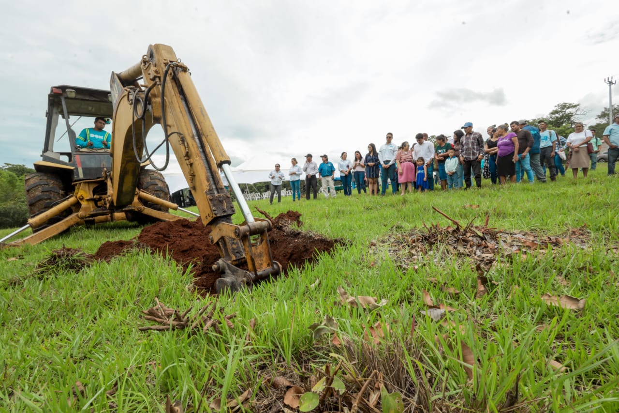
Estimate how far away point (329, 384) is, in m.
0.98
